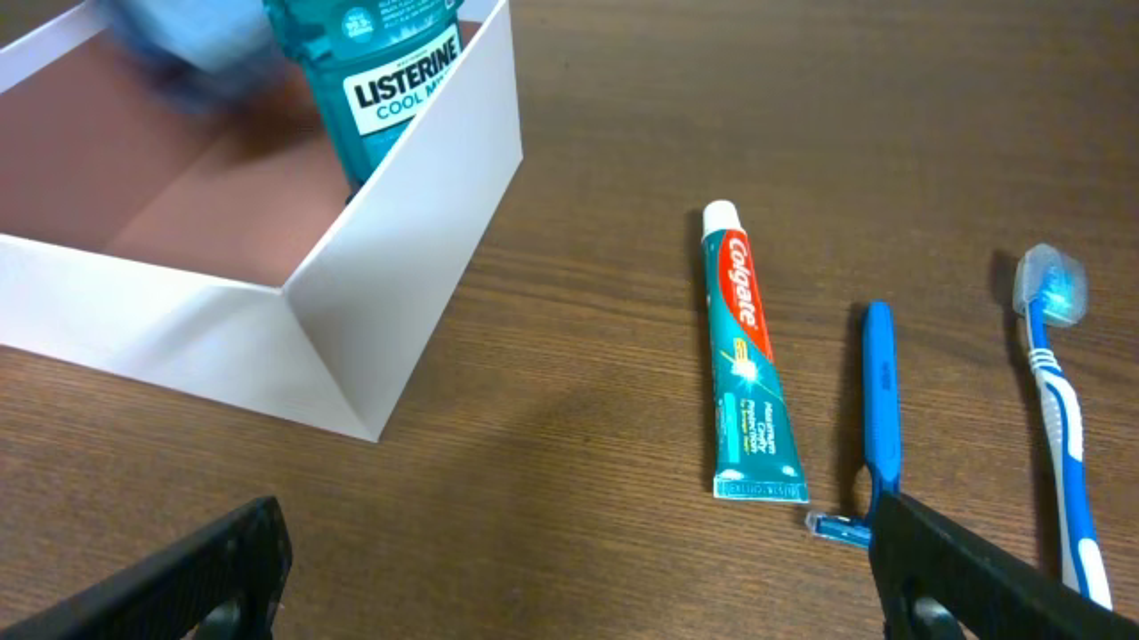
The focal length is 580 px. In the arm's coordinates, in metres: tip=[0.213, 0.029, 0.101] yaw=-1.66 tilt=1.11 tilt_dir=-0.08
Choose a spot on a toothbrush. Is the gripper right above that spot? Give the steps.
Toothbrush: at (1050, 296)
Going straight down, the gripper lands: below the picture
Gap right in the picture ≈ 0.211 m
Gap up in the picture ≈ 0.134 m
Picture right, in the arm's axes = (cos(yaw), sin(yaw)) = (cos(-1.66), sin(-1.66)) = (-0.089, -0.996)
Picture up, in the arm's axes = (-sin(yaw), cos(yaw)) = (0.996, -0.089)
Move = gap right × picture right + gap up × picture up = 0.211 × (-0.089, -0.996) + 0.134 × (0.996, -0.089) = (0.115, -0.222) m
Target = tip + move = (0.213, 0.029) + (0.115, -0.222) = (0.328, -0.193) m
Distance to move = √(0.115² + (-0.222)²) = 0.250 m
Lined up (within 0.02 m)? 0.250 ≥ 0.02, so no
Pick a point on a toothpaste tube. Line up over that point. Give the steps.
Toothpaste tube: at (757, 456)
Going straight down, the gripper lands: below the picture
Gap right in the picture ≈ 0.069 m
Gap up in the picture ≈ 0.061 m
Picture right, in the arm's axes = (cos(yaw), sin(yaw)) = (cos(-1.66), sin(-1.66)) = (-0.089, -0.996)
Picture up, in the arm's axes = (-sin(yaw), cos(yaw)) = (0.996, -0.089)
Move = gap right × picture right + gap up × picture up = 0.069 × (-0.089, -0.996) + 0.061 × (0.996, -0.089) = (0.055, -0.074) m
Target = tip + move = (0.213, 0.029) + (0.055, -0.074) = (0.268, -0.045) m
Distance to move = √(0.055² + (-0.074)²) = 0.092 m
Already lined up (within 0.02 m)? 0.092 ≥ 0.02, so no
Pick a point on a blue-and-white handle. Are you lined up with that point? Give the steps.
Blue-and-white handle: at (1086, 576)
Going straight down, the gripper lands: below the picture
Gap right in the picture ≈ 0.166 m
Gap up in the picture ≈ 0.020 m
Picture right, in the arm's axes = (cos(yaw), sin(yaw)) = (cos(-1.66), sin(-1.66)) = (-0.089, -0.996)
Picture up, in the arm's axes = (-sin(yaw), cos(yaw)) = (0.996, -0.089)
Move = gap right × picture right + gap up × picture up = 0.166 × (-0.089, -0.996) + 0.020 × (0.996, -0.089) = (0.005, -0.167) m
Target = tip + move = (0.213, 0.029) + (0.005, -0.167) = (0.218, -0.138) m
Distance to move = √(0.005² + (-0.167)²) = 0.167 m
Lined up (within 0.02 m)? 0.167 ≥ 0.02, so no
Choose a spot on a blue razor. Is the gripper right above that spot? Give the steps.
Blue razor: at (844, 530)
Going straight down, the gripper lands: below the picture
Gap right in the picture ≈ 0.093 m
Gap up in the picture ≈ 0.034 m
Picture right, in the arm's axes = (cos(yaw), sin(yaw)) = (cos(-1.66), sin(-1.66)) = (-0.089, -0.996)
Picture up, in the arm's axes = (-sin(yaw), cos(yaw)) = (0.996, -0.089)
Move = gap right × picture right + gap up × picture up = 0.093 × (-0.089, -0.996) + 0.034 × (0.996, -0.089) = (0.026, -0.096) m
Target = tip + move = (0.213, 0.029) + (0.026, -0.096) = (0.239, -0.067) m
Distance to move = √(0.026² + (-0.096)²) = 0.099 m
Lined up (within 0.02 m)? 0.099 ≥ 0.02, so no
